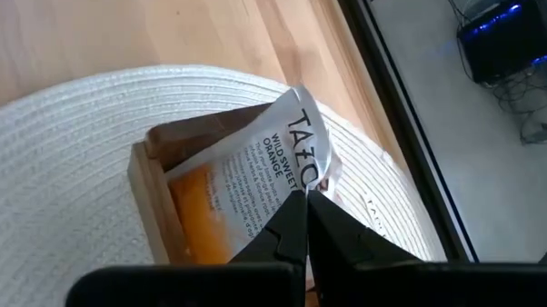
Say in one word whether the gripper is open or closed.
Closed
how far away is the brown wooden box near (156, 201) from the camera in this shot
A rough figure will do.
about 0.12 m
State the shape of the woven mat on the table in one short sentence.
The woven mat is round.
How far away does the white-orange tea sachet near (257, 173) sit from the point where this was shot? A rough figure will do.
about 0.12 m
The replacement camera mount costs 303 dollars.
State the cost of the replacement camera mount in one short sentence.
The replacement camera mount costs 303 dollars.
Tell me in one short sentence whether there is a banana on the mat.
No, there is no banana on the mat.
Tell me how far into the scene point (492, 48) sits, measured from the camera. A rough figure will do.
about 1.96 m
